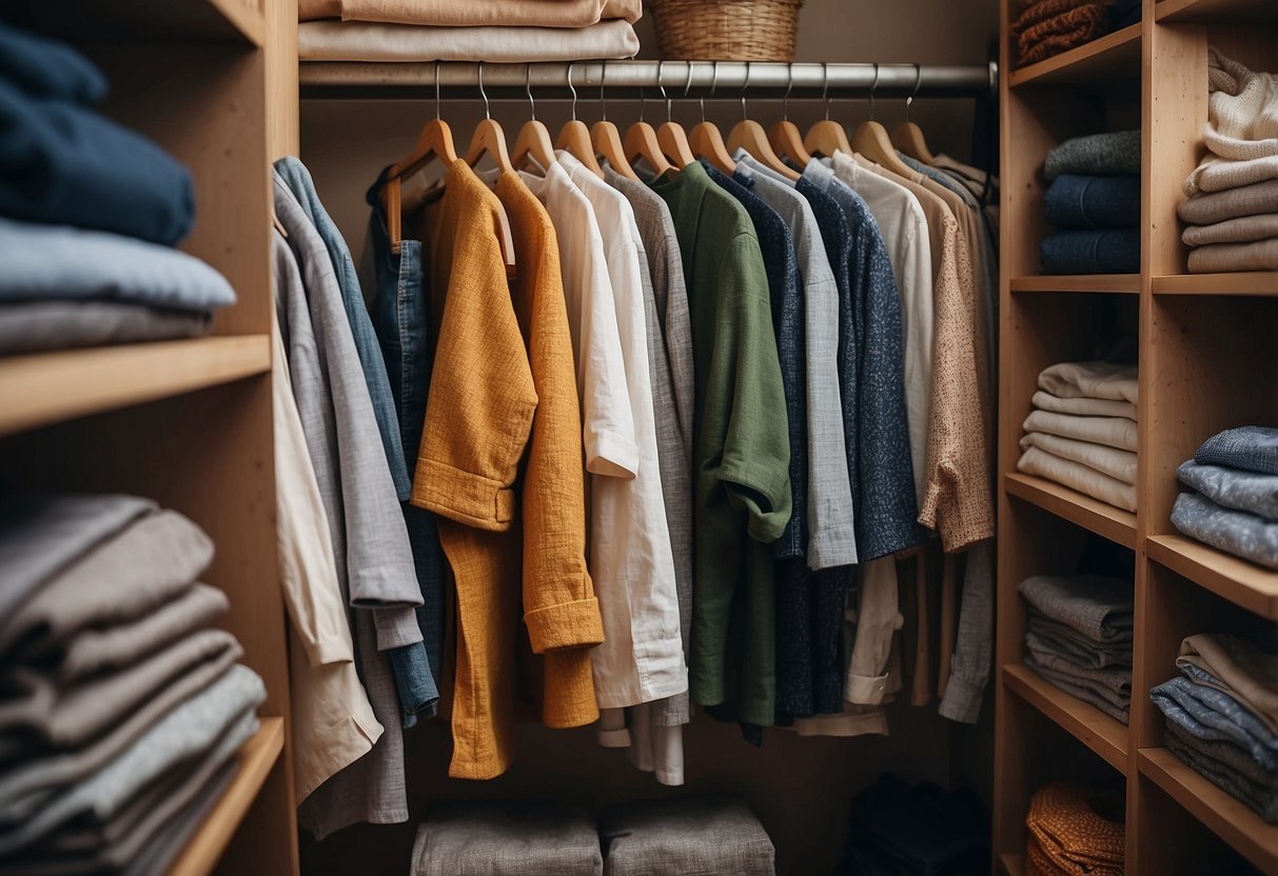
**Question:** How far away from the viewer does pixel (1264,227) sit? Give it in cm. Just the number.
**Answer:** 217

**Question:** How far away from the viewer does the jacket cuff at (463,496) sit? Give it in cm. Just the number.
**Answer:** 244

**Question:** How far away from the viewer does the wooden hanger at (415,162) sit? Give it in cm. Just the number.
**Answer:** 273

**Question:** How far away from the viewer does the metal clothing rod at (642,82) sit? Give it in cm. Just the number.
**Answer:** 278

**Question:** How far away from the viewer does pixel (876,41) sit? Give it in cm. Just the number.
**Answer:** 309

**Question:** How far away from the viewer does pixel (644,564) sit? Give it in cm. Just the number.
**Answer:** 251

